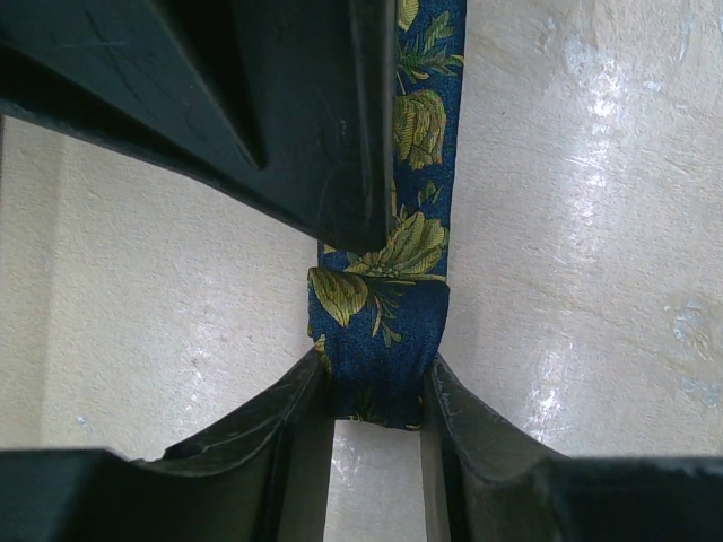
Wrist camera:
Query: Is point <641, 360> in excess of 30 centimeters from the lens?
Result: no
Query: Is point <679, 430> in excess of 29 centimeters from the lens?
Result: no
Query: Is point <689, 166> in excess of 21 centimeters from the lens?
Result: no
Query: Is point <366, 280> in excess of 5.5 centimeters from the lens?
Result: yes
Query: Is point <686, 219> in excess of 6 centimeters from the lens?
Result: yes
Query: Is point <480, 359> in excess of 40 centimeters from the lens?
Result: no
